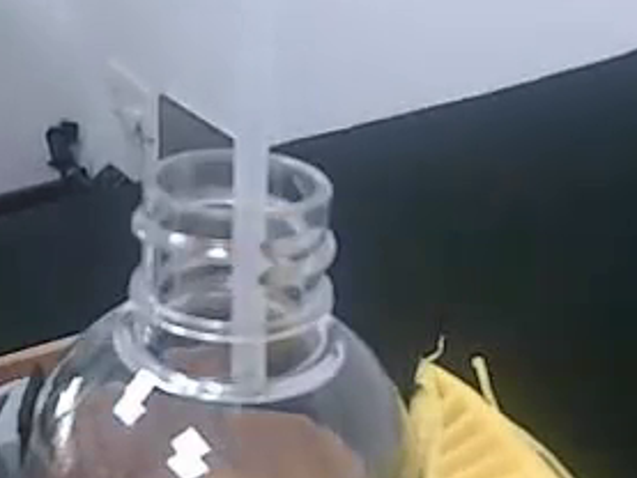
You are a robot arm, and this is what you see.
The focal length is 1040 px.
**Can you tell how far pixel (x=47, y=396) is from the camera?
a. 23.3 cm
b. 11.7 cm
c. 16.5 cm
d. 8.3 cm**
b.

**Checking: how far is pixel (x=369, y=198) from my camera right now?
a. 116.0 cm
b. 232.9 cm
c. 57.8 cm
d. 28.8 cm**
c.

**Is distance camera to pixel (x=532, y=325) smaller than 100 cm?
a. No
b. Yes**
b.

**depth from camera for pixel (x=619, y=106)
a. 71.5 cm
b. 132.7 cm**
a.

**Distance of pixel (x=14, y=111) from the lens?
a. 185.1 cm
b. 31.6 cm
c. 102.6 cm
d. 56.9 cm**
a.

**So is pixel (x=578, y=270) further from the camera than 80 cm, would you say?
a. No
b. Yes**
a.

